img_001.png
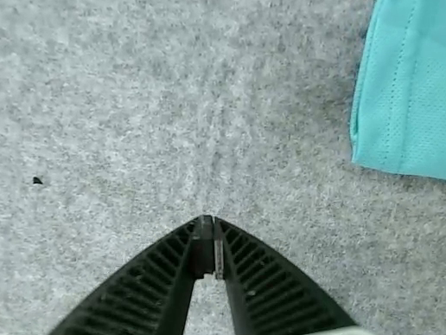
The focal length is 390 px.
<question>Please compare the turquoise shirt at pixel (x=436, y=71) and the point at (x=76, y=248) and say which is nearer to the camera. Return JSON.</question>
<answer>{"result": "turquoise shirt at pixel (x=436, y=71)"}</answer>
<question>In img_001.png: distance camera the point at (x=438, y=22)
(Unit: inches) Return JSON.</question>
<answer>{"result_in": 6.0}</answer>
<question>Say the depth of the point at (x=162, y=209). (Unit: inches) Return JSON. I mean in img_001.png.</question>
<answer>{"result_in": 7.4}</answer>
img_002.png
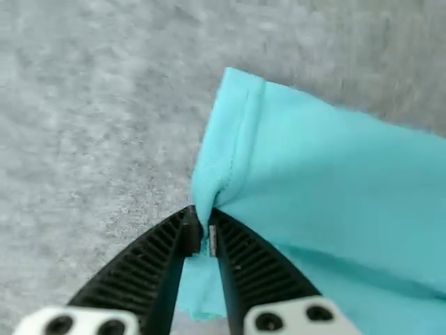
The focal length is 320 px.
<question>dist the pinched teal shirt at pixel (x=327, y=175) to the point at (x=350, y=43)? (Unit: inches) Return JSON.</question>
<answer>{"result_in": 2.5}</answer>
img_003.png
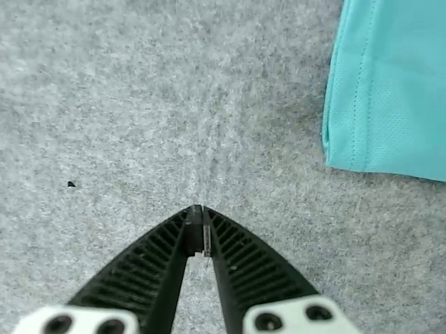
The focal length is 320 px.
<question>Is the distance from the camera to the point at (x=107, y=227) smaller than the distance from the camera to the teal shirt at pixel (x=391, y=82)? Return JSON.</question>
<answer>{"result": false}</answer>
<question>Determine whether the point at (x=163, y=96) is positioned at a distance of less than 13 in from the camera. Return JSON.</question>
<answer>{"result": true}</answer>
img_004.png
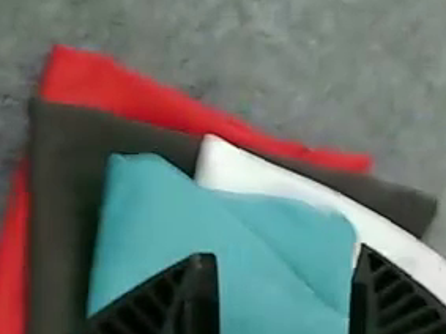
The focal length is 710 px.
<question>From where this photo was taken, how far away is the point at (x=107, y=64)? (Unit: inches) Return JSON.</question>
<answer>{"result_in": 11.9}</answer>
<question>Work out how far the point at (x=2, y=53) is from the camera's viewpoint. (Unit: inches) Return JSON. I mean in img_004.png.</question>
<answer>{"result_in": 11.0}</answer>
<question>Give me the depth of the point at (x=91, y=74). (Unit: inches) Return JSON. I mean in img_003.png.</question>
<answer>{"result_in": 6.5}</answer>
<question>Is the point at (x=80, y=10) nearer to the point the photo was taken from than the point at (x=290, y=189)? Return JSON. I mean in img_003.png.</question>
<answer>{"result": true}</answer>
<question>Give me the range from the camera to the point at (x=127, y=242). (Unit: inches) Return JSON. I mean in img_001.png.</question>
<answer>{"result_in": 7.7}</answer>
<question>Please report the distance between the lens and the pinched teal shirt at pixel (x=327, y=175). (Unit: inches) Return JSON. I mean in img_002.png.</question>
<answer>{"result_in": 5.8}</answer>
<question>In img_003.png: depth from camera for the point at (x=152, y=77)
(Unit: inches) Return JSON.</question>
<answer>{"result_in": 6.5}</answer>
